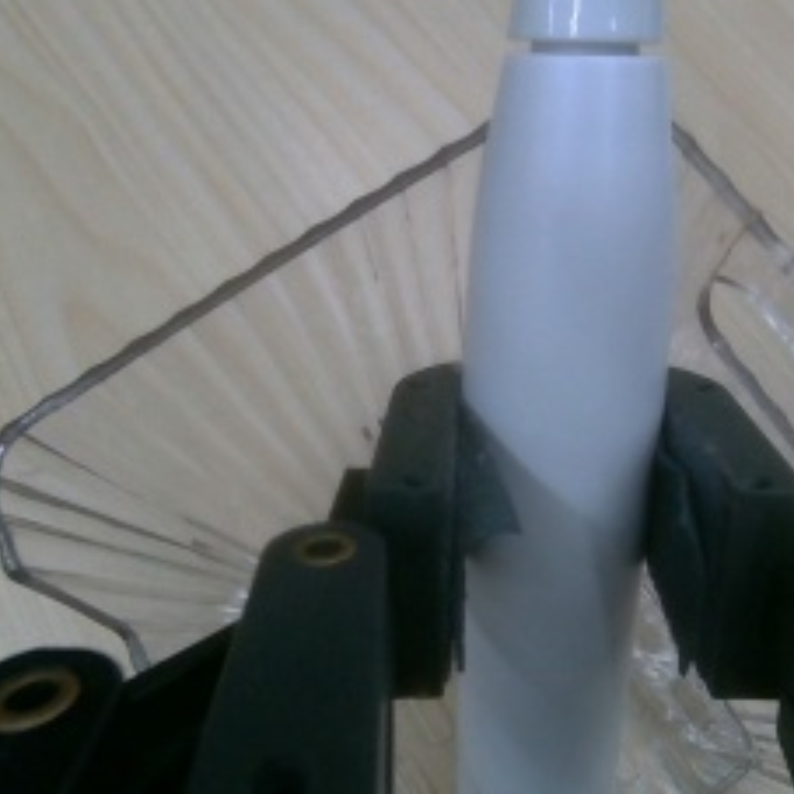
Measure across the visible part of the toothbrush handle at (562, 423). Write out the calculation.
Physical size ≈ 2.1 cm
Edges: (477, 417), (655, 430)
Apparent size = √((655 - 477)² + (430 - 417)²) = 178 px
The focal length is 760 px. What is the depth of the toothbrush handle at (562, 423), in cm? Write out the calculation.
Distance = focal length · physical size / apparent size = 760 · 2.1 / 178 = 9.0 cm
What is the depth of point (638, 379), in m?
0.086
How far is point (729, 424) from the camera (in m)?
0.086
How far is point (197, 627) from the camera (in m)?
0.180
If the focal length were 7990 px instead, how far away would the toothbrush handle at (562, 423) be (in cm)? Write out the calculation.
Distance = focal length · physical size / apparent size = 7990 · 2.1 / 178 = 94.3 cm
